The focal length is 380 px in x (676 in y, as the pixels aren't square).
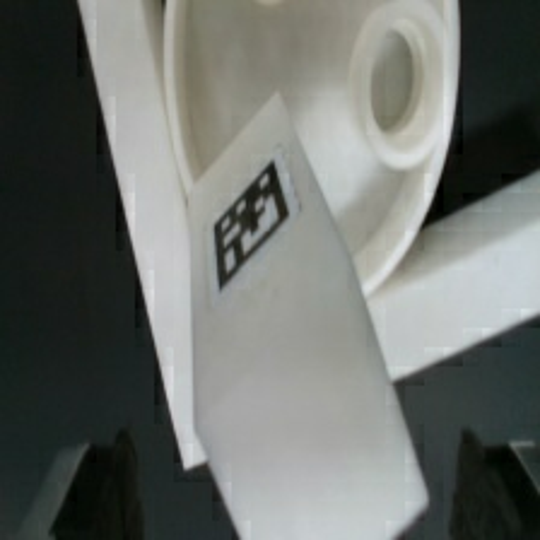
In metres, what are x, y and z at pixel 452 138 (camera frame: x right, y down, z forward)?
(0.076, -0.030, 0.163)

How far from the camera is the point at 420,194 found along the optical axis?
14.3 cm

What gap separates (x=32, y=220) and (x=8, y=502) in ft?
0.273

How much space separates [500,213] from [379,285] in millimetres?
55

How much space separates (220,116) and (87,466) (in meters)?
0.097

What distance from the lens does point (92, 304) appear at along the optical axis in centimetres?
17.1

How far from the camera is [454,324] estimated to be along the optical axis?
14.7 centimetres

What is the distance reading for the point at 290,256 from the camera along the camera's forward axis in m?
0.079

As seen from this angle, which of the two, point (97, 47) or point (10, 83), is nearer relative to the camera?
point (97, 47)

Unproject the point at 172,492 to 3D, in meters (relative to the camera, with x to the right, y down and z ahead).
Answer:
(-0.050, 0.063, 0.187)

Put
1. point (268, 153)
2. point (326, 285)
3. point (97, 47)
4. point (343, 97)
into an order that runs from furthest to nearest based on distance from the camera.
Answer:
point (343, 97) → point (97, 47) → point (268, 153) → point (326, 285)

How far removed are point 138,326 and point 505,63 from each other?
170 mm

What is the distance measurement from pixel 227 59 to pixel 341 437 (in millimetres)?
106

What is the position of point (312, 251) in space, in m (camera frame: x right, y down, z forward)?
(0.008, -0.002, 0.076)

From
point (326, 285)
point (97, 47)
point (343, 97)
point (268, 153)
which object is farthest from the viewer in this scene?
point (343, 97)

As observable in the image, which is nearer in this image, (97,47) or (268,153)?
(268,153)

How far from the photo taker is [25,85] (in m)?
0.157

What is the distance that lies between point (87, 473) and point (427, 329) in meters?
0.120

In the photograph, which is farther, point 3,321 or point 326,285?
point 3,321

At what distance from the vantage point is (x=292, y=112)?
6.13 inches

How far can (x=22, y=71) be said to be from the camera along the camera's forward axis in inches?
6.13

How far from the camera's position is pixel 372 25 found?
0.458 ft

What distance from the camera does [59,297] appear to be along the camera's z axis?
0.171 meters
